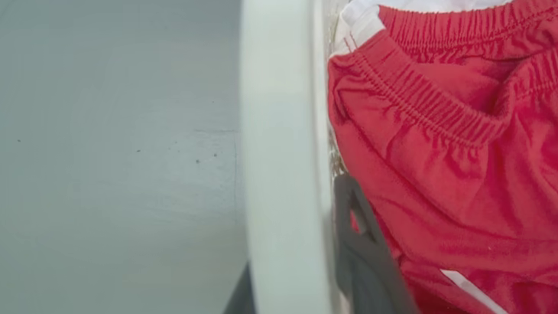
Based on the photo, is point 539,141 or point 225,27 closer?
point 539,141

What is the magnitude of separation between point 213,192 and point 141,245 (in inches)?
1.98

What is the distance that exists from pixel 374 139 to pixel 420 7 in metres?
0.068

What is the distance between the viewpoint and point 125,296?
0.217m

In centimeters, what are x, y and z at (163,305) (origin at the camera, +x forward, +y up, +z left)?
(21.6, -8.5, 6.5)

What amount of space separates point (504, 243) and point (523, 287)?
3.2cm

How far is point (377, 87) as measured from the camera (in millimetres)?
139

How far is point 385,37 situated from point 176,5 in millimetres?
133

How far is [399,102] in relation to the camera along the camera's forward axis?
0.137 metres

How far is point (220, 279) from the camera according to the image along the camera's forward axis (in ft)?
0.709

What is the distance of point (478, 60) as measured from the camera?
15.2 cm

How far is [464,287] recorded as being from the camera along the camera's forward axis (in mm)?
163

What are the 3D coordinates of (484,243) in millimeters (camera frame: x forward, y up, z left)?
(156, -38, -91)

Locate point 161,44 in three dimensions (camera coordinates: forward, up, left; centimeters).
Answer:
(22.0, 6.2, 6.5)

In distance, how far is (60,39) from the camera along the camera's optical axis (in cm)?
22.1

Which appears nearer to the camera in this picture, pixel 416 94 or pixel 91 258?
pixel 416 94

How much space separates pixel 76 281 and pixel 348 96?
0.184m

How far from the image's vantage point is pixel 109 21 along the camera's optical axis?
0.220m

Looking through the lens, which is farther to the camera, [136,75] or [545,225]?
[136,75]

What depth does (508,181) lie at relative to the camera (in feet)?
0.478

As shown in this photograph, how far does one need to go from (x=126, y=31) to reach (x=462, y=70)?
17.8 cm
